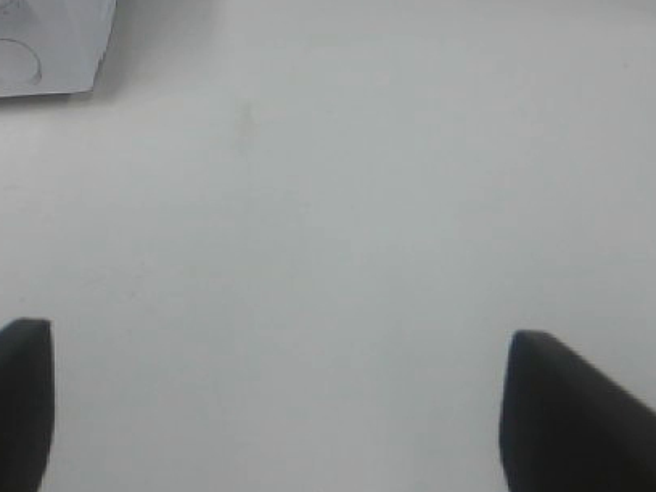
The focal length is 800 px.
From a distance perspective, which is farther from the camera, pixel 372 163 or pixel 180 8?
pixel 180 8

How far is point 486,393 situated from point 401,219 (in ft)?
0.373

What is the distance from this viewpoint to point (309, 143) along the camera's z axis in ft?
1.658

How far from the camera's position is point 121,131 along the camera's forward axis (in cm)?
51.7

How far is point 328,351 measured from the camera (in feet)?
1.347

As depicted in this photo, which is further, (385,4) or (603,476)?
(385,4)

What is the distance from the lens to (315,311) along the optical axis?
42.6cm

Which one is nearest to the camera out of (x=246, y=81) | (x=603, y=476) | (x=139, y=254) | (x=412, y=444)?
(x=603, y=476)

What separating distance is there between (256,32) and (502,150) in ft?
0.671

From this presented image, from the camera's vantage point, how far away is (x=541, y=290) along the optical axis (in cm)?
43.2

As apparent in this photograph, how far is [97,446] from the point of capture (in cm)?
38.2

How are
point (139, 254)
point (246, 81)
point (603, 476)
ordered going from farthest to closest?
point (246, 81) > point (139, 254) > point (603, 476)

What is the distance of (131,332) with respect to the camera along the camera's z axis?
0.421m

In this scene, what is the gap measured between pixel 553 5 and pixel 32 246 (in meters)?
0.403

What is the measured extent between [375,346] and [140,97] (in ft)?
0.818

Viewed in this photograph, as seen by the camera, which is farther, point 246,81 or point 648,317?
point 246,81

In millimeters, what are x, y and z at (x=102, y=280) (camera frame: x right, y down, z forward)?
(-125, 19, 442)

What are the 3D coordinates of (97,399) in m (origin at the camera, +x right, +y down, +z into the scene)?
(-0.113, 0.075, 0.397)

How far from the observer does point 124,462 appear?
0.377 meters

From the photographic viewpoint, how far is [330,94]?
0.536m

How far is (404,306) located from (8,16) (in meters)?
0.289

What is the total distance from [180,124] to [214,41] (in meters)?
0.091

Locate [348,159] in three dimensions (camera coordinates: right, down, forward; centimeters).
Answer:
(1.3, -5.3, 49.5)
